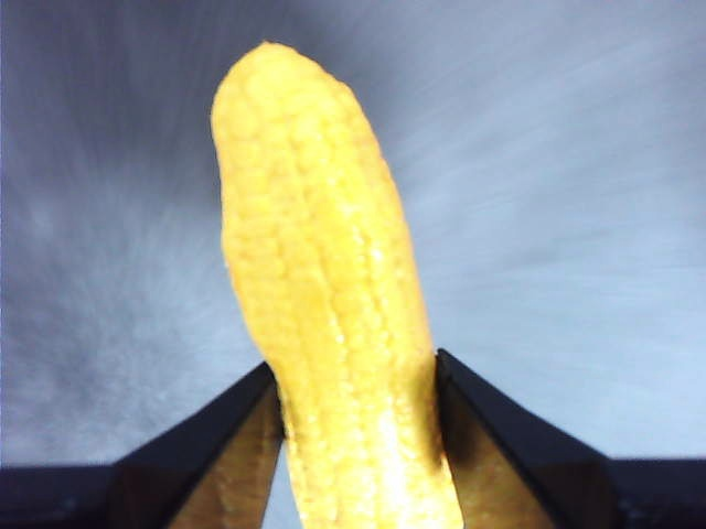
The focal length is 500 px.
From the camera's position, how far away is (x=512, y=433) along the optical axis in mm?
101

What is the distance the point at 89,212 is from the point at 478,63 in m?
0.151

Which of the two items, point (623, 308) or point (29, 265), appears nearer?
point (29, 265)

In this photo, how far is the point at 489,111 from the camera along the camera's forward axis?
0.652ft

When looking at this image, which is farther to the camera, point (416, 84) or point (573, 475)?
point (416, 84)

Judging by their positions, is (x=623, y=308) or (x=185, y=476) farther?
(x=623, y=308)

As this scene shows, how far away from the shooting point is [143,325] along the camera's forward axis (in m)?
0.186

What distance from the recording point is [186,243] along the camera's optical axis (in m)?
0.183

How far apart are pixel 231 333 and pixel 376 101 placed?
10.5cm

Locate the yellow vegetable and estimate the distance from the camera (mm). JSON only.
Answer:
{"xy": [332, 299], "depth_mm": 109}

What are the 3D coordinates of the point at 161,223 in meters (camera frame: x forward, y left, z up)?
(0.179, 0.071, 0.015)

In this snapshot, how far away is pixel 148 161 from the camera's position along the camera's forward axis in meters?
0.173

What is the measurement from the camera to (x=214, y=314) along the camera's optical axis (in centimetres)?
19.2

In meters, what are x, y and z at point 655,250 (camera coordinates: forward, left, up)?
(0.235, -0.137, 0.007)

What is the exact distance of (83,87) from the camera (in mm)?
162

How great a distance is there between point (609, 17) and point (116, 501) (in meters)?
0.226

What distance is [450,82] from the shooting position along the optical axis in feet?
0.629

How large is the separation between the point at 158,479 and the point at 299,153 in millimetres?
68
